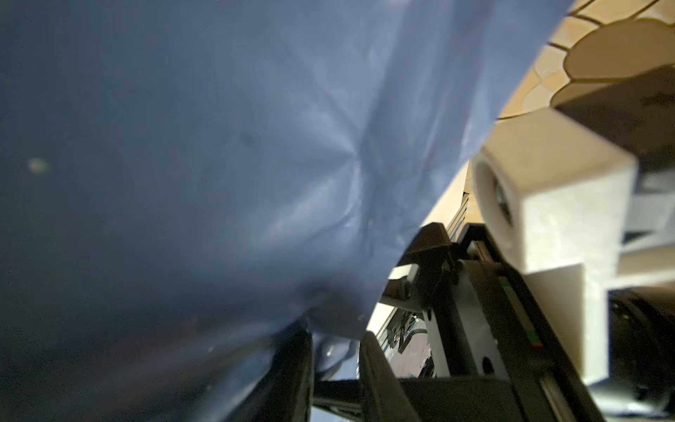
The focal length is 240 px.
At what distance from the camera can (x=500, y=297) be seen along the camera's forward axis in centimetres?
10.7

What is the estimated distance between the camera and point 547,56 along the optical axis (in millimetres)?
409

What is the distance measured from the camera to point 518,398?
8.0 centimetres

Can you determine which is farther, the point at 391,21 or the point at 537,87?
the point at 537,87

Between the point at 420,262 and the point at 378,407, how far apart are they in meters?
0.09

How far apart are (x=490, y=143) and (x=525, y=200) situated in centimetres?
1.5

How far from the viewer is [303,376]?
7.4cm

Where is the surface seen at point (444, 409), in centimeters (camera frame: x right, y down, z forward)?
(3.7, 6.4, 8.1)

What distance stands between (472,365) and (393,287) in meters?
0.06

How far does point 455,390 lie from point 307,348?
0.06 metres

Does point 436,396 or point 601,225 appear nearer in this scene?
point 601,225

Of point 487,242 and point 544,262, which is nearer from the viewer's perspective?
point 544,262

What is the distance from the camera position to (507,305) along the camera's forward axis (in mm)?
103

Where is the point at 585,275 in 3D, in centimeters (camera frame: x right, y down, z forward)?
(6.7, 1.7, 6.3)

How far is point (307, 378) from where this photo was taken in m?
0.08

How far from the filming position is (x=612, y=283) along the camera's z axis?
6.4 cm

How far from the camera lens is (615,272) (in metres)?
0.06
